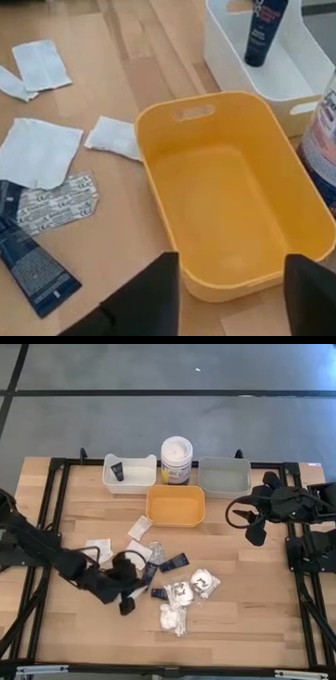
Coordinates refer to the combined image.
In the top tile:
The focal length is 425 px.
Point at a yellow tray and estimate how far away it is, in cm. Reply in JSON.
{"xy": [226, 203], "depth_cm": 46.5}
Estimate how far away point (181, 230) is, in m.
0.443
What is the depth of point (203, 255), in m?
0.431
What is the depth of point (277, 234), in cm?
45.2
